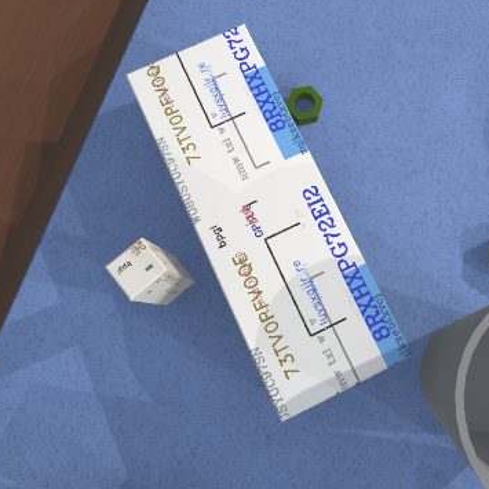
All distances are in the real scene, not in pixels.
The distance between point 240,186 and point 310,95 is 3.5 inches.
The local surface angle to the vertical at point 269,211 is 90°.
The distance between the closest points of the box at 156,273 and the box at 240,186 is 0.6 inches.
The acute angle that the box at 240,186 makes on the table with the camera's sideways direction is 65°.
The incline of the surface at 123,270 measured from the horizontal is 0°.
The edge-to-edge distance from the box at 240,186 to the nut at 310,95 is 0.3 inches.
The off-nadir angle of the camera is 9°.
